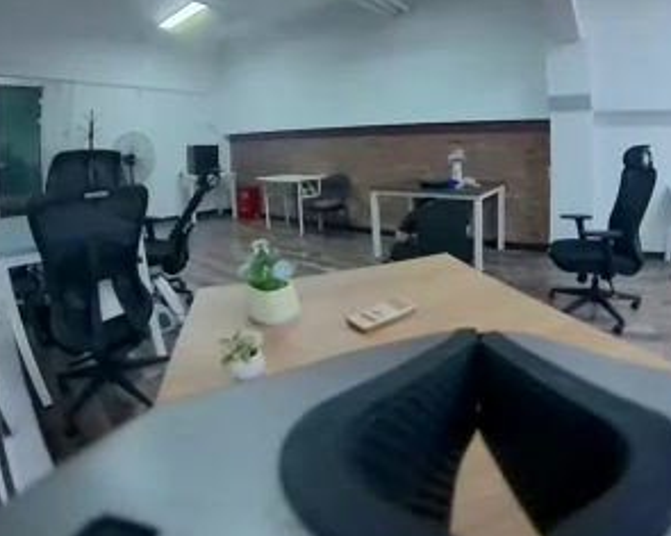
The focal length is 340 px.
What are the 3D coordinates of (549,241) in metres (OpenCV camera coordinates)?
(2.069, -0.164, 2.982)

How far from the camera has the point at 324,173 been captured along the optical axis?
4.651m

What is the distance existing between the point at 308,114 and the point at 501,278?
329.2 cm

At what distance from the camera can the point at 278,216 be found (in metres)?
5.324

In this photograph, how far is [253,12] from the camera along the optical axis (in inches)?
164.15

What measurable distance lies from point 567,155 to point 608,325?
5.390ft

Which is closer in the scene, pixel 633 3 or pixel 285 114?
pixel 633 3

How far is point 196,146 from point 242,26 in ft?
6.387

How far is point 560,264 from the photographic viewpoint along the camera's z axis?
174.4 centimetres

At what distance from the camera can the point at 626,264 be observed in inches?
59.15

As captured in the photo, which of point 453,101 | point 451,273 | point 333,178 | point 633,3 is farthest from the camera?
point 333,178

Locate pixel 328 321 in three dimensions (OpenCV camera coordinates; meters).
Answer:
(-0.016, 0.119, 0.828)

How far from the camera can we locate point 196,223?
551.7 centimetres

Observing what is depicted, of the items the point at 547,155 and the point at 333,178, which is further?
the point at 333,178

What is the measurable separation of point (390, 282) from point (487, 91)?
2.823 meters

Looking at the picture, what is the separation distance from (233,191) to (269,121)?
1.355 m

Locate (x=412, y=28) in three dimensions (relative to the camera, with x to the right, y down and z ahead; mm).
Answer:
(670, -2596, 3121)

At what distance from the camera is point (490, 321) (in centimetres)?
70.6

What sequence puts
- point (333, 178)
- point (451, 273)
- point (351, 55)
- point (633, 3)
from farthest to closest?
point (333, 178) > point (351, 55) > point (633, 3) > point (451, 273)

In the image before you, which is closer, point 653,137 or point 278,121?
point 653,137

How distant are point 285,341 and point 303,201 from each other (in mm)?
3922

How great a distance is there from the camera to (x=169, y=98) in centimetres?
501.5

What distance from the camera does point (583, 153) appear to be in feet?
7.593
